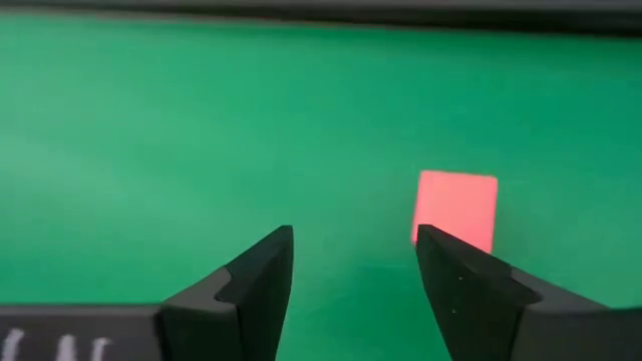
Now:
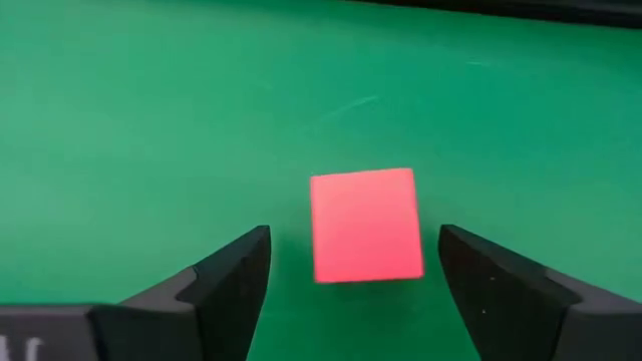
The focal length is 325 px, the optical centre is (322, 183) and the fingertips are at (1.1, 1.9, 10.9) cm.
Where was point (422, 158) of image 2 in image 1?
[505, 161]
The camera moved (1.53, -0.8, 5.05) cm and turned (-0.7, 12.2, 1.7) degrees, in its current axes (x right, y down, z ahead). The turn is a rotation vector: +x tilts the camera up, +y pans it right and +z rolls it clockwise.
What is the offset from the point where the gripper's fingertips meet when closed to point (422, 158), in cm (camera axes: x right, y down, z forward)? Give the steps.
In image 1: (505, 161)
Lens distortion: small
With the camera's turn undone = (505, 161) rotated by (0.7, -12.2, -1.7) degrees = (422, 155)
Shift in y = 155 - 158 = -3 px, too small to triangulate
Depth by eye: about 12.4 cm
Right of the camera = (x - centre x) * depth / focal length = (422 - 322) * 12.4 / 325 = 3.8 cm
Down from the camera = (y - centre y) * depth / focal length = (158 - 183) * 12.4 / 325 = -1.0 cm
From the fingertips = (right, down, depth) - fingertips = (3.8, -1.0, 12.4) - (1.1, 1.9, 10.9) = (2.7, -2.9, 1.5) cm
Between the fingers? no
